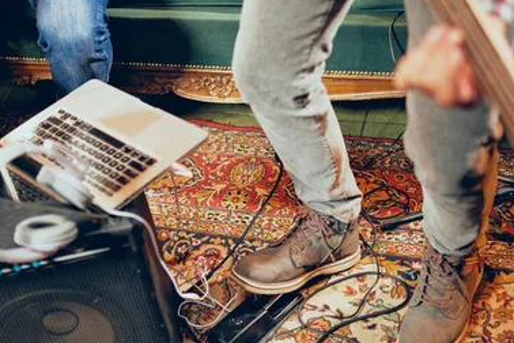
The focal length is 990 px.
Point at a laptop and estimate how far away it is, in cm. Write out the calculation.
Position in the image: (112, 140)
Endpoints: (6, 135), (193, 149)
Size in the image = sqrt((193 - 6)**2 + (149 - 135)**2) = 188 px
Real size ~ 33.8 cm
Depth = focal length * real size / size in the image = 990 * 33.8 / 188 = 178.0 cm
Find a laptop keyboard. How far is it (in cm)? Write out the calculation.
Position in the image: (94, 151)
Endpoints: (42, 121), (136, 176)
Size in the image = sqrt((136 - 42)**2 + (176 - 121)**2) = 109 px
Real size ~ 19.2 cm
Depth = focal length * real size / size in the image = 990 * 19.2 / 109 = 174.4 cm
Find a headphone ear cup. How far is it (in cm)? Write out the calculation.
Position in the image: (65, 185)
Endpoints: (41, 169), (90, 203)
Size in the image = sqrt((90 - 41)**2 + (203 - 169)**2) = 60 px
Real size ~ 9.6 cm
Depth = focal length * real size / size in the image = 990 * 9.6 / 60 = 158.4 cm
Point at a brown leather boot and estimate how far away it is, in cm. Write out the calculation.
Position in the image: (301, 255)
Endpoints: (237, 282), (358, 230)
Size in the image = sqrt((358 - 237)**2 + (282 - 230)**2) = 132 px
Real size ~ 27.0 cm
Depth = focal length * real size / size in the image = 990 * 27.0 / 132 = 202.5 cm
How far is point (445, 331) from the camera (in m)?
1.864
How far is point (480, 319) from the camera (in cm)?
195.0
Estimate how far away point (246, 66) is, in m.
1.786
